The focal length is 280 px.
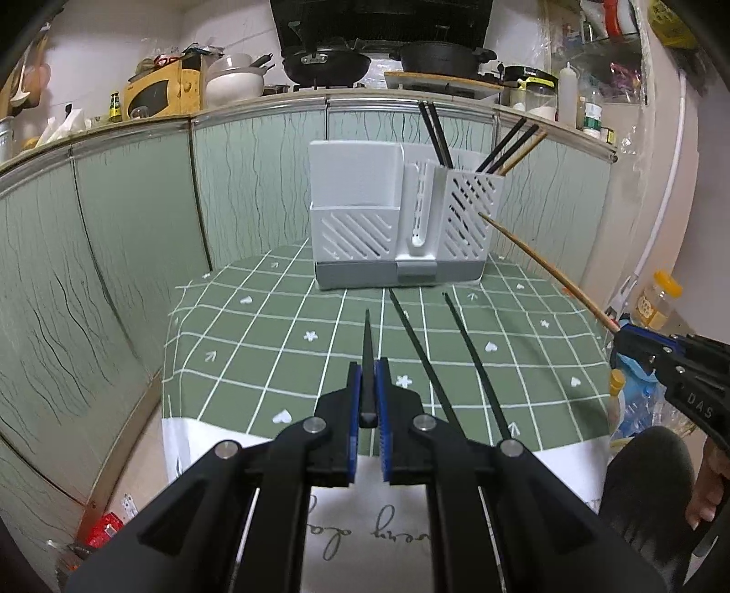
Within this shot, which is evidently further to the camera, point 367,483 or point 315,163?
point 315,163

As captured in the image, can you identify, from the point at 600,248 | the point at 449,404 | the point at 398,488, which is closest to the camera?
the point at 398,488

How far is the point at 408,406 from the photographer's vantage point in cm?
8.7

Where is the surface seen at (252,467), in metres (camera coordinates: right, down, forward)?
(-0.031, 0.045, 0.063)

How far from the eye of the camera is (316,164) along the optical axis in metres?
0.29

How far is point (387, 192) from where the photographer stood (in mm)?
312

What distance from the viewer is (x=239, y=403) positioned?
0.21m

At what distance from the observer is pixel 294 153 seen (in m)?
0.68

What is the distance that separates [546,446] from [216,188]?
97.7 centimetres

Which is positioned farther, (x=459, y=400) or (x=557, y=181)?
(x=557, y=181)

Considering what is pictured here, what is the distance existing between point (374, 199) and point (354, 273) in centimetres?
9.6

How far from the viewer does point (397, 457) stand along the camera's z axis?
6.7 centimetres

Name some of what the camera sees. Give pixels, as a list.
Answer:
- black chopstick (367, 346)

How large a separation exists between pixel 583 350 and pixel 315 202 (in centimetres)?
38.5

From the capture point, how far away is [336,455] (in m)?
0.07

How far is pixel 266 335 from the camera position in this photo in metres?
0.29

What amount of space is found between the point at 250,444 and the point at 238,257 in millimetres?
828

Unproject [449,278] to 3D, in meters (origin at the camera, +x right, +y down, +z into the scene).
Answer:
(0.117, -0.034, 0.378)
